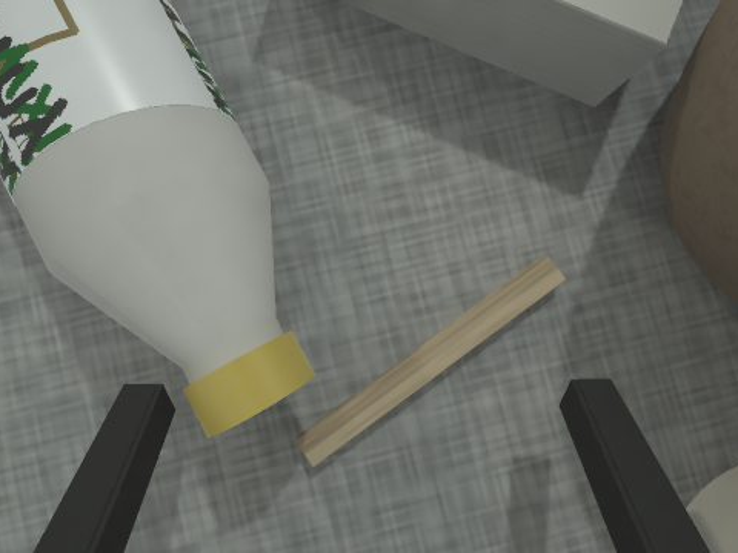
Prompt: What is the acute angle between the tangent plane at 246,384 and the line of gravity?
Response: 79°

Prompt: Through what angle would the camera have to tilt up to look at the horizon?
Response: 85°

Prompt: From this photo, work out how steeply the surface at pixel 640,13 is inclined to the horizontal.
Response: 0°

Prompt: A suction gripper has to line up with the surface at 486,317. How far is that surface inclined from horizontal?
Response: 0°

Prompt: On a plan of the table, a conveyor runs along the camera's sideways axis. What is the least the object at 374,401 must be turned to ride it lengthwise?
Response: 36°

